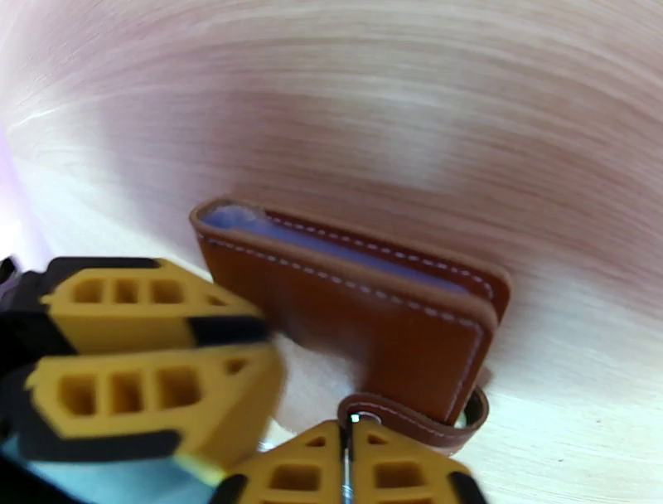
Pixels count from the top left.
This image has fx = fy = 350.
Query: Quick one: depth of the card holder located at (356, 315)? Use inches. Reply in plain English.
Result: The distance from the camera to the card holder located at (356, 315) is 2.9 inches.
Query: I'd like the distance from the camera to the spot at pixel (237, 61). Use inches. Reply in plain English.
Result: Measured from the camera, the spot at pixel (237, 61) is 2.4 inches away.
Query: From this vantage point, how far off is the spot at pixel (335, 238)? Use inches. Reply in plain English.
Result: The picture puts the spot at pixel (335, 238) at a depth of 2.9 inches.
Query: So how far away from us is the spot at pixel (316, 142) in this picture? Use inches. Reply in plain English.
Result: Measured from the camera, the spot at pixel (316, 142) is 2.6 inches away.
